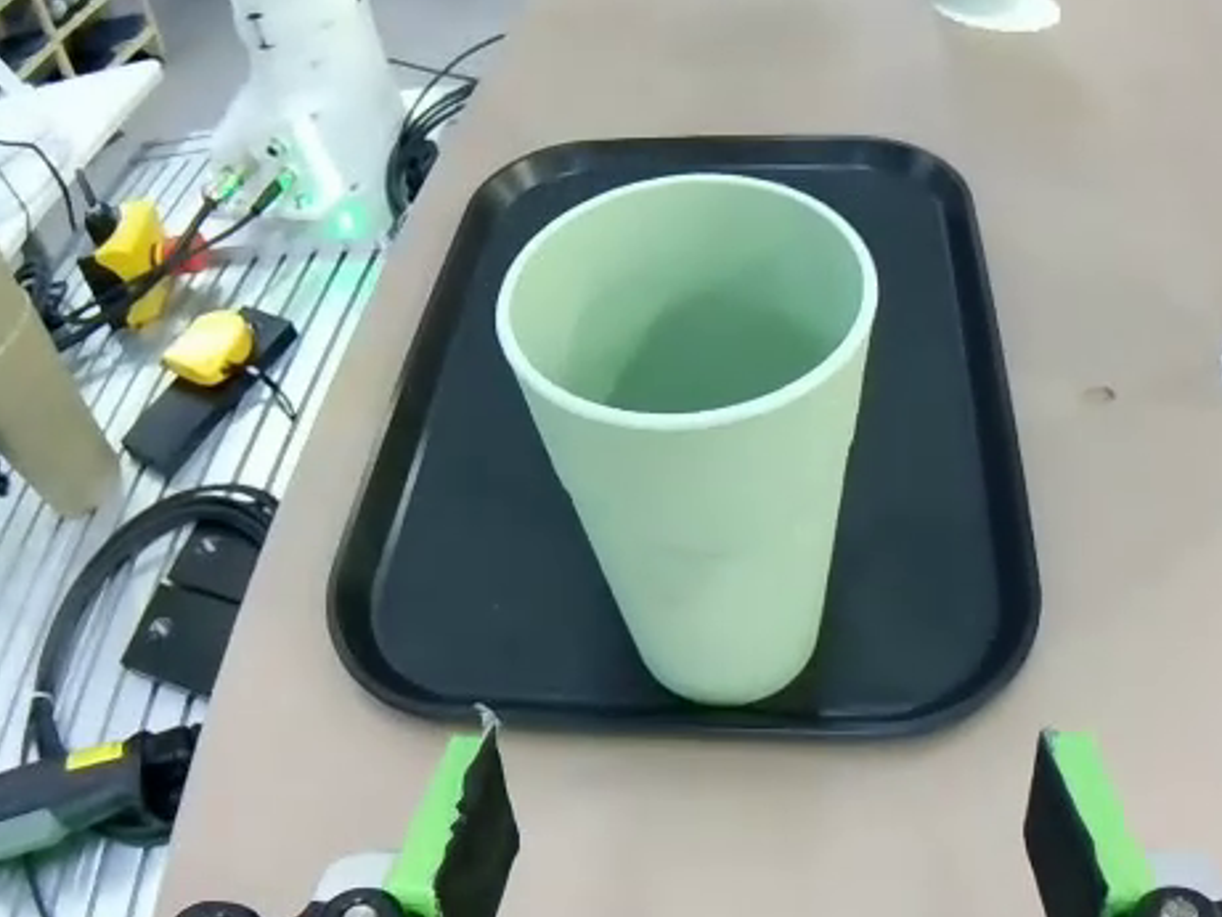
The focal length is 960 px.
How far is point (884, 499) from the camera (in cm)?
36.8
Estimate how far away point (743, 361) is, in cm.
28.2
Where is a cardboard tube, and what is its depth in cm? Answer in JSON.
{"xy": [19, 401], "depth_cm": 48.9}
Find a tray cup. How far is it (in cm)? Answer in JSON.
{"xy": [685, 316], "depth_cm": 26.8}
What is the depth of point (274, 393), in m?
0.627
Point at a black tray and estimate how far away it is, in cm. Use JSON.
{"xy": [467, 589], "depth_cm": 35.2}
